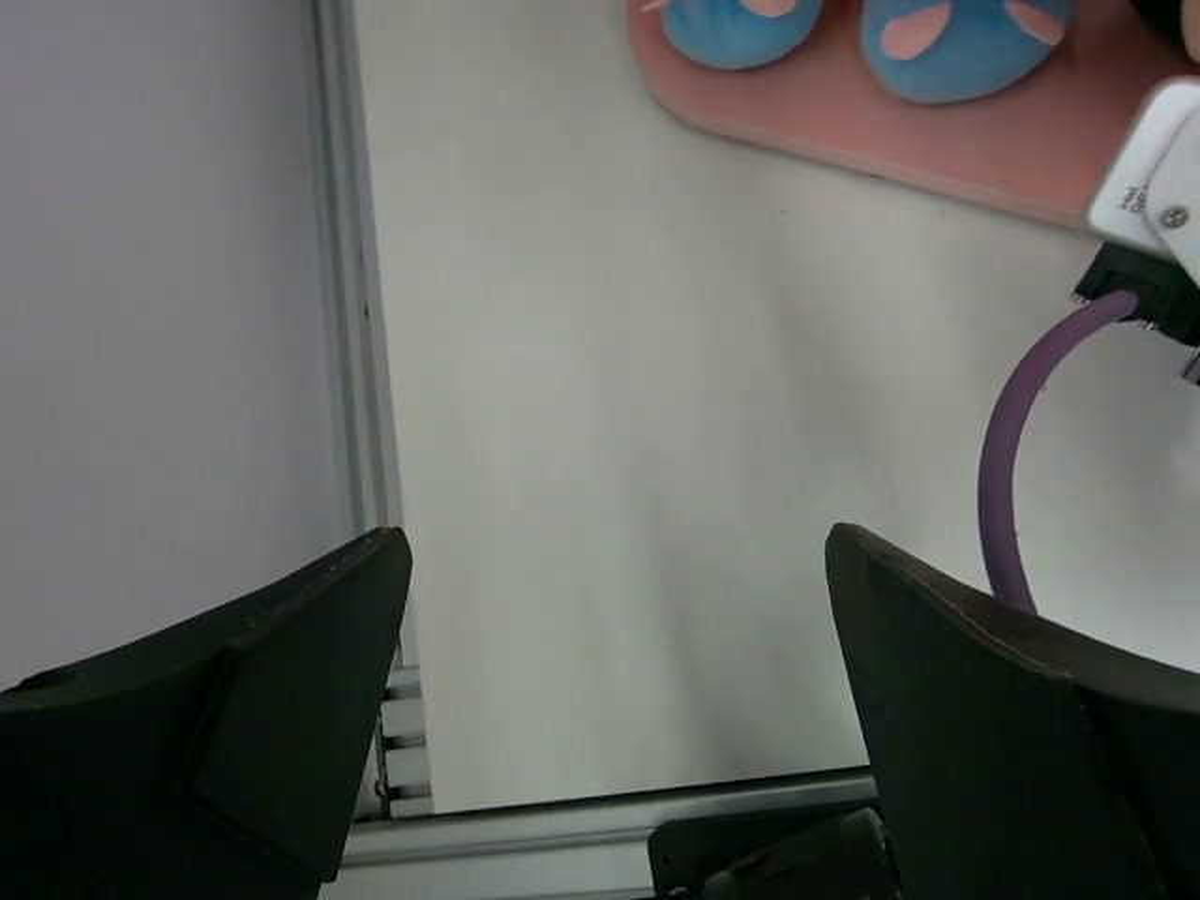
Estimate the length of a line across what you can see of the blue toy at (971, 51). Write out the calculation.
Physical size ≈ 8.2 cm
Edges: (863, 51), (1050, 51)
Apparent size = 1050 - 863 = 187 px
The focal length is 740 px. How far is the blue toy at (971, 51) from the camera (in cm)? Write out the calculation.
Depth = focal length · physical size / apparent size = 740 · 8.2 / 187 = 32.4 cm
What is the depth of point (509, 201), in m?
0.481
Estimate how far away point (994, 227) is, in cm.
38.3
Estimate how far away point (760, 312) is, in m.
0.415
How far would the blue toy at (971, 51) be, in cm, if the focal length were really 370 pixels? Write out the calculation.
Depth = focal length · physical size / apparent size = 370 · 8.2 / 187 = 16.2 cm
